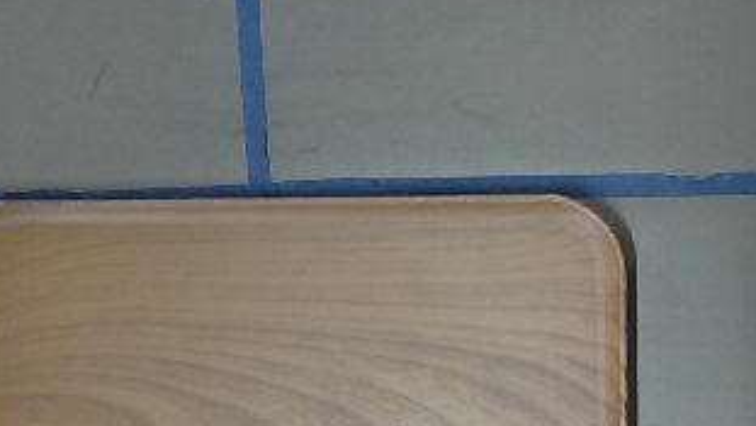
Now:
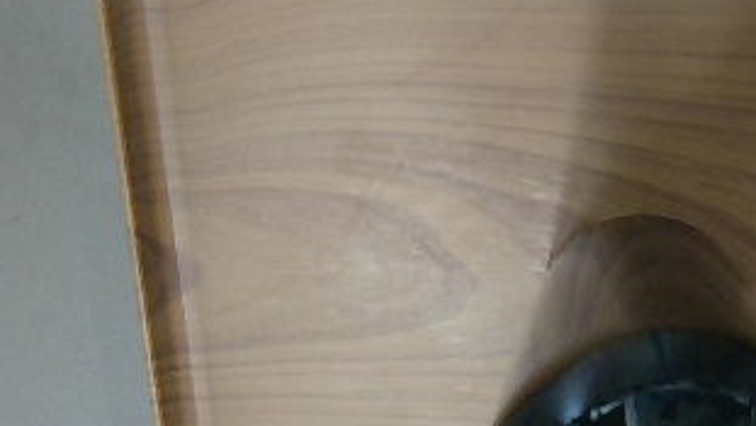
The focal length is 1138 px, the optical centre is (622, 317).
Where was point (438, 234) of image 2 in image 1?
[155, 425]
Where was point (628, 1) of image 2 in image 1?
[273, 267]
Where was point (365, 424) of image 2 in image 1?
out of view
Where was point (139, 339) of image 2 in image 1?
out of view
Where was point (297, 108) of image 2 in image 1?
[62, 339]
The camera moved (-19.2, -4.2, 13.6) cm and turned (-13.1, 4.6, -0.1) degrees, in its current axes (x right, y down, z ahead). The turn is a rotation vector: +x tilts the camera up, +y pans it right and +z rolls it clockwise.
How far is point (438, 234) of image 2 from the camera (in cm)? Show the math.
Match in image 1: (155, 425)
Lens distortion: small
Corrected for the turn = (155, 425) rotated by (13.1, -4.6, 0.1) degrees = (42, 162)
Shift in x = 42 - 438 = -396 px
Pixels from centre = 42 - 622 = -580 px
Depth = (focal length · move right - pixels from centre · move ahead) / shift = (1138 · (-19.2) - (-580) · 13.6) / (-396) = (-21849.6 - (-7888)) / (-396) = -13961.6 / (-396) = 35.3 cm
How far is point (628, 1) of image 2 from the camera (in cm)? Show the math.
Match in image 1: (273, 267)
Lens distortion: small
Corrected for the turn = (273, 267) rotated by (13.1, -4.6, 0.1) degrees = (155, -7)
Shift in x = 155 - 628 = -473 px
Pixels from centre = 155 - 622 = -467 px
Depth = (focal length · move right - pixels from centre · move ahead) / shift = (1138 · (-19.2) - (-467) · 13.6) / (-473) = (-21849.6 - (-6351.2)) / (-473) = -15498.4 / (-473) = 32.8 cm
